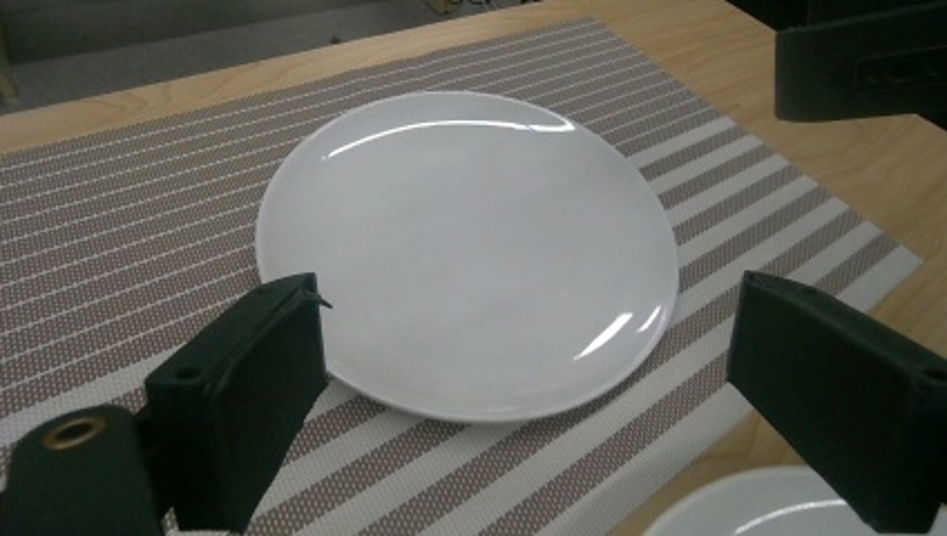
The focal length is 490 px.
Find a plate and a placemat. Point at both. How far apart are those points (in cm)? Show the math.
Plate: at (472, 219), depth ≈ 25.3 cm
Placemat: at (132, 199), depth ≈ 24.0 cm
Difference across the image ≈ 17.0 cm
Depth difference = 25.3 − 24.0 = 1.3 cm
Straight-line distance = √(difference across the image² + depth difference²) = √(17.0² + 1.3²) = 17.0 cm
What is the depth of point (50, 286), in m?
0.207
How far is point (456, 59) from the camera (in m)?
0.348
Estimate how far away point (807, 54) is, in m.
0.121
